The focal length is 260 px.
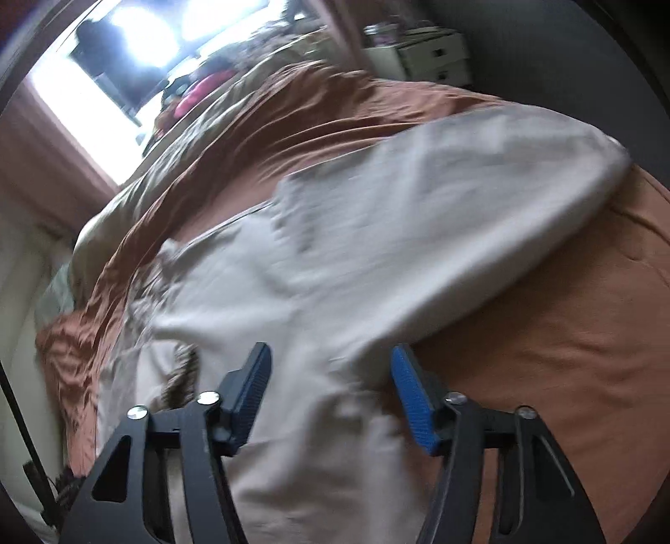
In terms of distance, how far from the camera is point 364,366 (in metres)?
0.168

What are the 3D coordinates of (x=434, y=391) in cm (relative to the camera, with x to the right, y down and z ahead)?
(3.5, 3.7, 8.0)

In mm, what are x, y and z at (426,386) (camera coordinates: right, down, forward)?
(33, 36, 83)

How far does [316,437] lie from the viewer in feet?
0.515

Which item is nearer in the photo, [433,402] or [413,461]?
[433,402]

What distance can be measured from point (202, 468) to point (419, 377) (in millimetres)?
77

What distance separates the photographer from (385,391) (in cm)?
16.3

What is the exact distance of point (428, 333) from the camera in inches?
6.59

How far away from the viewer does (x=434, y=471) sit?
118 millimetres

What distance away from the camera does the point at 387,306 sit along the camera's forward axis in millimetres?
184

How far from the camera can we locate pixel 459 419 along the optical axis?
0.065m

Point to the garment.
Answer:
[377,260]

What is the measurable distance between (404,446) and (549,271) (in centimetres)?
15.7

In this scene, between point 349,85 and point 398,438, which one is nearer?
point 398,438

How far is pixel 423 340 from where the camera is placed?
171mm

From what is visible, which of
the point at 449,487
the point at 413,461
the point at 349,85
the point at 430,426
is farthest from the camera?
the point at 349,85

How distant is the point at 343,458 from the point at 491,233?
0.192 meters
